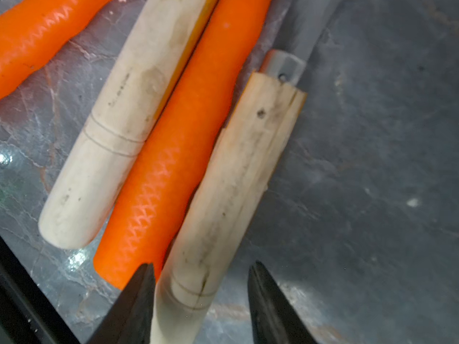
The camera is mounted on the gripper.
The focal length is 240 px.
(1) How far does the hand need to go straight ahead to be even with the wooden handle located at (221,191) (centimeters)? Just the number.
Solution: 0.7
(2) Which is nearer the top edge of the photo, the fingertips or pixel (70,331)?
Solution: the fingertips
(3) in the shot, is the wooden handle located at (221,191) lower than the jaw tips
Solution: no
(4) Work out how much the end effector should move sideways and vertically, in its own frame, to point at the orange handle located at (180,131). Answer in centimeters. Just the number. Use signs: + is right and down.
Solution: -0.9, -4.7
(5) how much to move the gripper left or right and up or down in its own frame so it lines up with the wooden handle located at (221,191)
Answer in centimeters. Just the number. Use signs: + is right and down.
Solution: 0.6, -3.3
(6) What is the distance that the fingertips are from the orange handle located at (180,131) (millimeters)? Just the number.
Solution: 53
